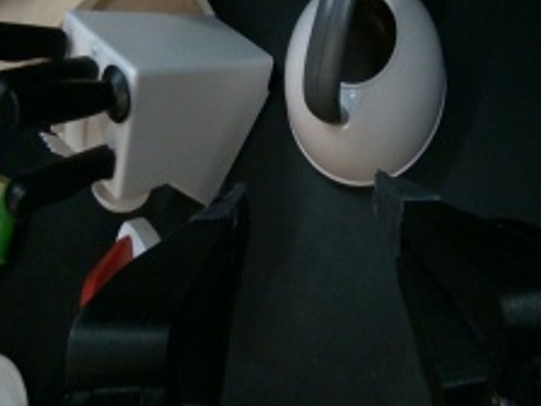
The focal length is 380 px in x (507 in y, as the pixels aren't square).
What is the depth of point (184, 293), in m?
0.08
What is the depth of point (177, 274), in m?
0.09
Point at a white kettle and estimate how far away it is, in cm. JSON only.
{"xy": [365, 83], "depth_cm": 24.0}
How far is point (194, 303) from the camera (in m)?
0.08
